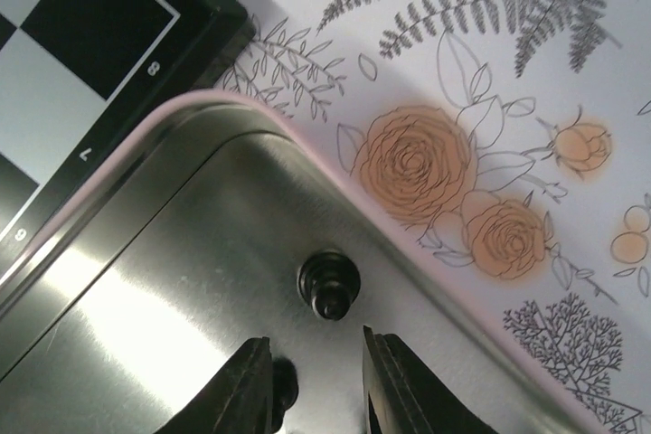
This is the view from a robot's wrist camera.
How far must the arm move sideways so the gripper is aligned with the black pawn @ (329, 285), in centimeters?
The lateral move that lines the hand up with the black pawn @ (329, 285) is 0.1 cm right.
